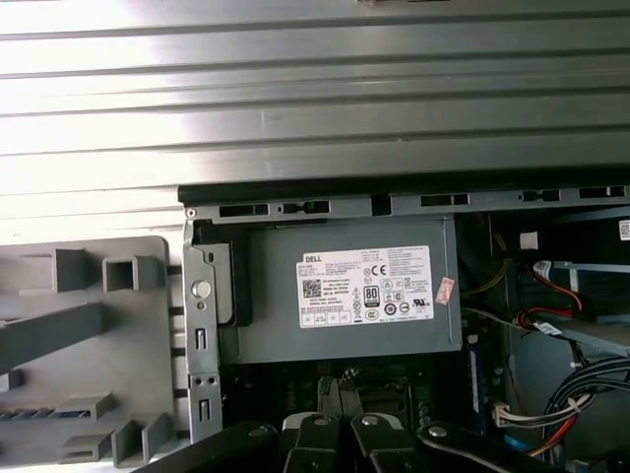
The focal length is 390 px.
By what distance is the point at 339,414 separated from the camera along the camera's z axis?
0.138m

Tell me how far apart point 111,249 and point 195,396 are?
0.730 feet

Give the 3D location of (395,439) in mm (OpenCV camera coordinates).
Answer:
(22, 54, 106)

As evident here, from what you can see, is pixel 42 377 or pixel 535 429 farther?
pixel 42 377

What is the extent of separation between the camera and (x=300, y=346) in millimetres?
223

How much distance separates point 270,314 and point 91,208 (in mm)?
258

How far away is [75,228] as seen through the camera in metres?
0.377

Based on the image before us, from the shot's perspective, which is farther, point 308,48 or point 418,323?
point 308,48

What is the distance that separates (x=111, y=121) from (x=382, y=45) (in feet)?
0.914

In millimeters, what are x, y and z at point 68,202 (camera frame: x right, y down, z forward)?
(-240, -38, 378)

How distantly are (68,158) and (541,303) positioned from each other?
1.497 ft

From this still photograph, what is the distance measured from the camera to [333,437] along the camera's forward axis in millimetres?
105

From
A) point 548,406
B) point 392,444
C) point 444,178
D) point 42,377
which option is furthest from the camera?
point 42,377

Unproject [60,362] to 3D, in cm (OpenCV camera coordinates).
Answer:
(-24.0, 11.4, 36.7)

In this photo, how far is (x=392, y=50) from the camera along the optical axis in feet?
1.271

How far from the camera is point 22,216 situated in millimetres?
376

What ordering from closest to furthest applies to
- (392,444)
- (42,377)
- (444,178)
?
1. (392,444)
2. (444,178)
3. (42,377)

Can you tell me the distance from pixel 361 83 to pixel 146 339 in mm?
325

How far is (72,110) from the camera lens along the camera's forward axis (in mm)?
381

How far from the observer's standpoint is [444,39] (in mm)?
389

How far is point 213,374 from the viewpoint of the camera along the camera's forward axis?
20.9 centimetres

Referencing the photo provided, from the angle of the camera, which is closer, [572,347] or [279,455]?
[279,455]

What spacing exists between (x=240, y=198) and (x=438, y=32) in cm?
30.5
